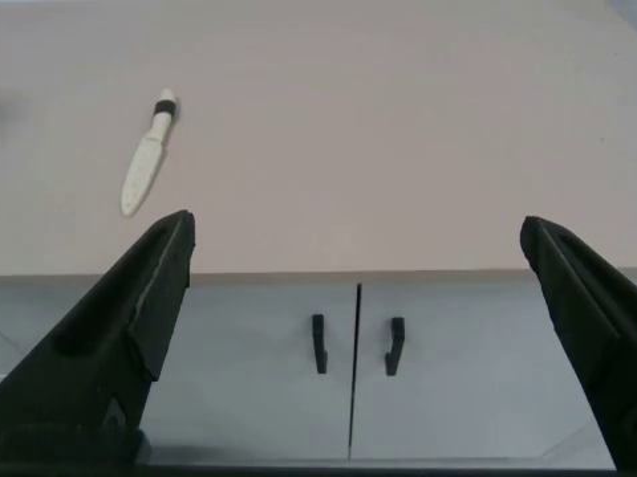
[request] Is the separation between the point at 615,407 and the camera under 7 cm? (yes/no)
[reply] No.
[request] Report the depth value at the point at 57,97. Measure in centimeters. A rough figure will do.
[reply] I'd say 57 cm.
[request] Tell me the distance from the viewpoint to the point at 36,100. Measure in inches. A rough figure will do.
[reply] Looks like 22 in.
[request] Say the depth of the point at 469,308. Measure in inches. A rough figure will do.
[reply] The camera is 18 in from the point at 469,308.
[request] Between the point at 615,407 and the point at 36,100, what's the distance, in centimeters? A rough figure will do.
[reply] Close to 68 cm.
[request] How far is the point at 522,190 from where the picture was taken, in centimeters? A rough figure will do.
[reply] About 45 cm from the camera.
